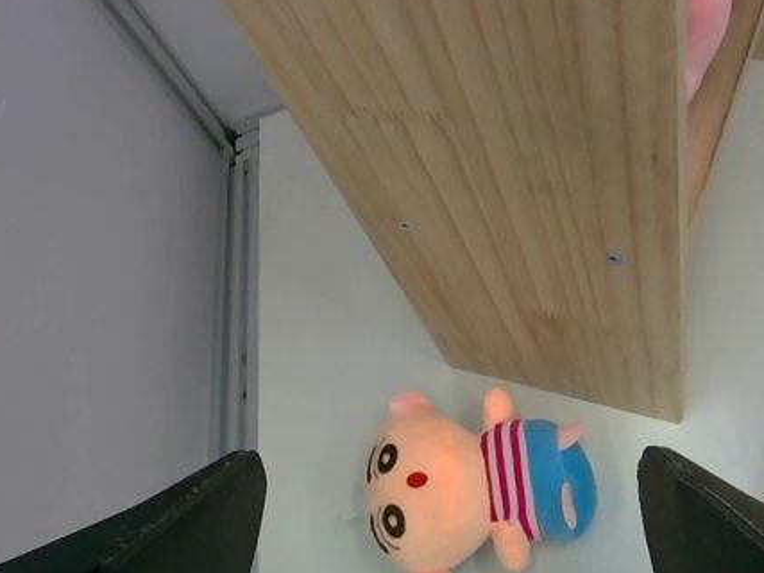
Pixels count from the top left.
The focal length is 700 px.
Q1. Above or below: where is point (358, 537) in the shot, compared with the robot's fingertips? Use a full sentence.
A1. In the shot, point (358, 537) is below the robot's fingertips.

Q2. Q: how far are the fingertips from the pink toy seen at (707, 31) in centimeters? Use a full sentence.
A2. From the fingertips, the distance to the pink toy seen at (707, 31) comes to 28.8 cm.

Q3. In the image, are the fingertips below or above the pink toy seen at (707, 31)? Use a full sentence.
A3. In the image, the fingertips are below the pink toy seen at (707, 31).

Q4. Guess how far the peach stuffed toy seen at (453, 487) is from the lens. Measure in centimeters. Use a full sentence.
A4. From where the picture was taken, the peach stuffed toy seen at (453, 487) is about 47.5 cm away.

